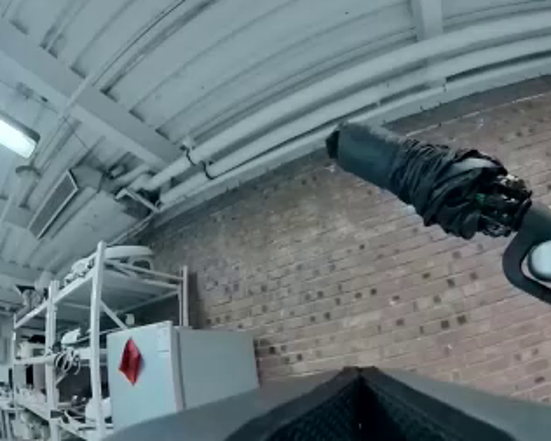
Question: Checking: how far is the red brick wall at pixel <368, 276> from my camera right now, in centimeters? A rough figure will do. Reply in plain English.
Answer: From the viewpoint of this photo, the red brick wall at pixel <368, 276> is 122 centimeters away.

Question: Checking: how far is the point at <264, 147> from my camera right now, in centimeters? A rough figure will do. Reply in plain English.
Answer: From the viewpoint of this photo, the point at <264, 147> is 161 centimeters away.

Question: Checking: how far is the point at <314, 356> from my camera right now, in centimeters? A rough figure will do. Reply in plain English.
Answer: From the viewpoint of this photo, the point at <314, 356> is 123 centimeters away.

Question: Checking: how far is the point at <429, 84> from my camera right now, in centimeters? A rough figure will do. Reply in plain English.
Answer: From the viewpoint of this photo, the point at <429, 84> is 124 centimeters away.

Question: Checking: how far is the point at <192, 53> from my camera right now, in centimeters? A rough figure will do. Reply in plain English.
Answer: From the viewpoint of this photo, the point at <192, 53> is 146 centimeters away.

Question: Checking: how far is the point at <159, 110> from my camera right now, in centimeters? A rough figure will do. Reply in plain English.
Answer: From the viewpoint of this photo, the point at <159, 110> is 180 centimeters away.

